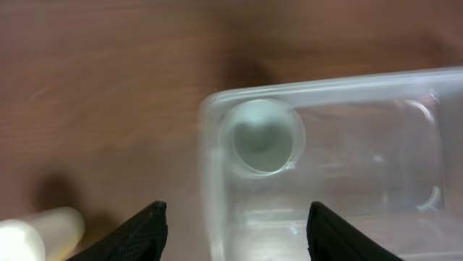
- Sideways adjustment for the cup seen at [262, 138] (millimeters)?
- Right by 42 millimeters.
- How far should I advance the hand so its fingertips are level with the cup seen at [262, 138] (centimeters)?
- 21.8 centimeters.
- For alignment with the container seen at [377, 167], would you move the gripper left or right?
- Right.
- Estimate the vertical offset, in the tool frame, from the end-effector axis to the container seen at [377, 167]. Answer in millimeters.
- Down by 112 millimeters.
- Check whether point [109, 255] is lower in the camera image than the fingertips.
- Yes.
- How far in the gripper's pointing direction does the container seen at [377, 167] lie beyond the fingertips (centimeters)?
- 19.4 centimeters.
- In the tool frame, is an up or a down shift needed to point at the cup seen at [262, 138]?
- Down.
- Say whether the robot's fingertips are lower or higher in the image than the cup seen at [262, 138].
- Lower.
